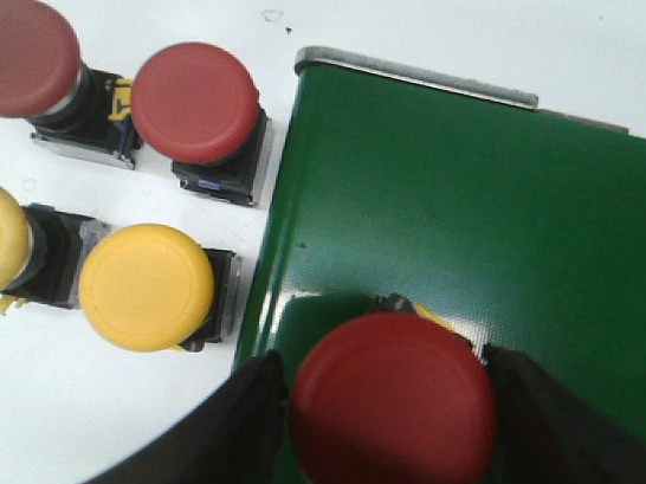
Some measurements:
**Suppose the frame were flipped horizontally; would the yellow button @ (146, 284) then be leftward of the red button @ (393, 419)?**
no

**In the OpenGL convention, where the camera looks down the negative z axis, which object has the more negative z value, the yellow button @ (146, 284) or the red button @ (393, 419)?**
the yellow button

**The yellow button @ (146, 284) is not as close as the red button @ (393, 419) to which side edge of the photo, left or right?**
right

